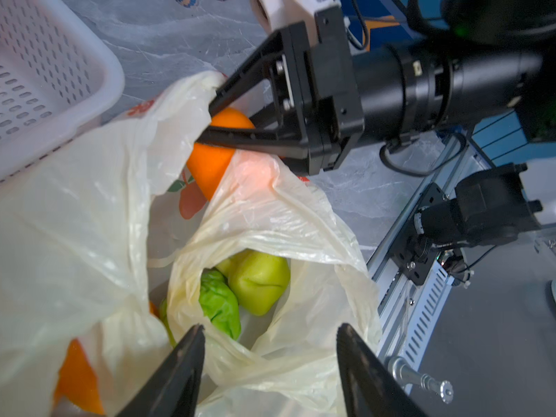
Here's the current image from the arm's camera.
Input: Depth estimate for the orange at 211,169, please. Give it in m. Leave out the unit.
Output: 0.147
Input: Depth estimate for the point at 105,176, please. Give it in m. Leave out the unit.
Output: 0.093
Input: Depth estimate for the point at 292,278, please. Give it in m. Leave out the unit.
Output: 0.212
